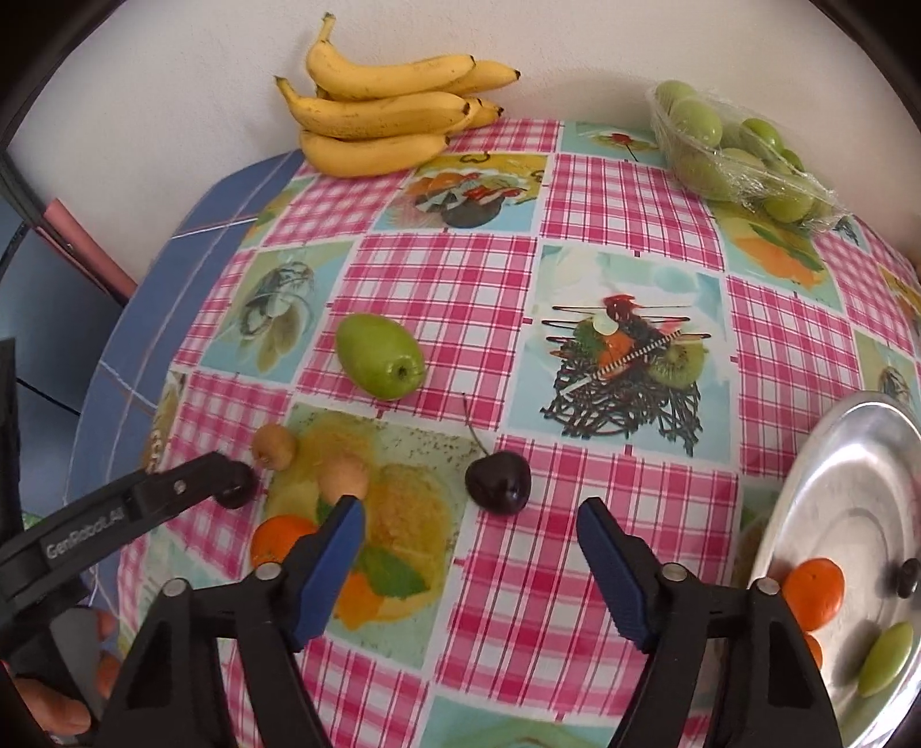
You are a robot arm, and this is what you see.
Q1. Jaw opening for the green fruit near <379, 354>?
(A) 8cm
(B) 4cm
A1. B

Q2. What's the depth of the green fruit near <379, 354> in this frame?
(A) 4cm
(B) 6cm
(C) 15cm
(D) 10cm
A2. C

